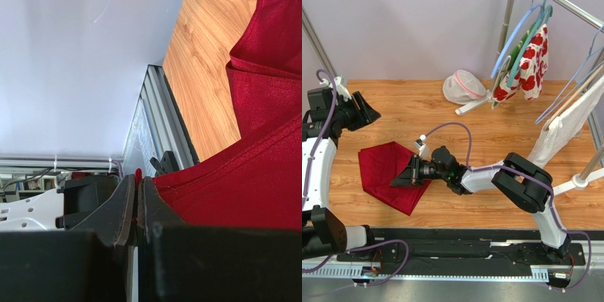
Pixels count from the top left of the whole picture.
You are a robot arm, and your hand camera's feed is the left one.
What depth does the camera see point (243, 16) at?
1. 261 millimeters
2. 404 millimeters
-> 1
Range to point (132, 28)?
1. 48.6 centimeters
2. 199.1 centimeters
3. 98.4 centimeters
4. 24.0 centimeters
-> 1
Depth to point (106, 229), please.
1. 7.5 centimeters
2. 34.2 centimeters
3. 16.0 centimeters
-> 1
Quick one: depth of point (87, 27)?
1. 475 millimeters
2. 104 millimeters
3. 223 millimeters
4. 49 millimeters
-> 1
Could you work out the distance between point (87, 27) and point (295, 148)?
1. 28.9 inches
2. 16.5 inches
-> 2
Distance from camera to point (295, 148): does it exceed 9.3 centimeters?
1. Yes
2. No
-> 1
